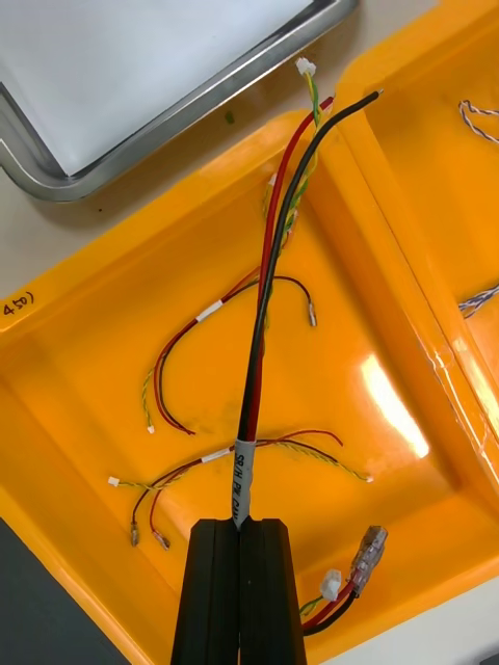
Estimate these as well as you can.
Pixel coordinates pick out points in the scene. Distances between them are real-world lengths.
The spot at (x=29, y=239) from the spot at (x=398, y=316), distance? 259 mm
In three-dimensional space, how far apart are the spot at (x=154, y=635) and the spot at (x=335, y=560)? 160 mm
Estimate the distance from the camera to the spot at (x=340, y=550). 359 mm
how far is it the spot at (x=220, y=42) to the spot at (x=465, y=110) 171 mm
Which object, the spot at (x=220, y=42) or the spot at (x=154, y=635), has more distance to the camera? The spot at (x=154, y=635)
Determine whether the spot at (x=398, y=316) is located at a distance greater than 200 mm from the camera. Write 1 for yes and 0 for no. 1
